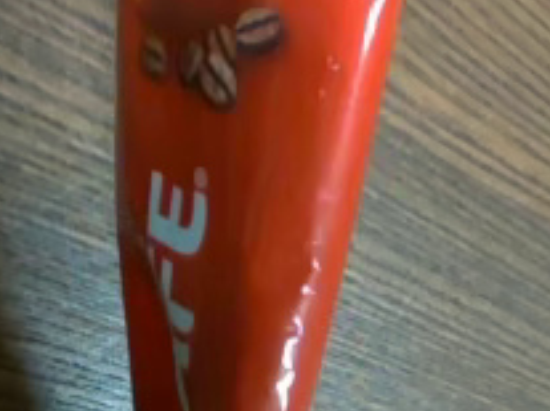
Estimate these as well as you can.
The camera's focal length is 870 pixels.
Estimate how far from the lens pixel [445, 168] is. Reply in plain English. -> The depth is 15.5 cm.
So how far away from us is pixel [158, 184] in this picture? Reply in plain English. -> The camera is 6.6 cm from pixel [158, 184].
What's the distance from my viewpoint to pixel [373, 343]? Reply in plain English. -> 14.3 cm, roughly.
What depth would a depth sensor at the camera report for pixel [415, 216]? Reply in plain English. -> 14.9 cm or so.
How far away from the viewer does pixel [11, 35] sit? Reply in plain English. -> That's 10.0 cm.
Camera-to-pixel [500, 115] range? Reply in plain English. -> Close to 16.6 cm.
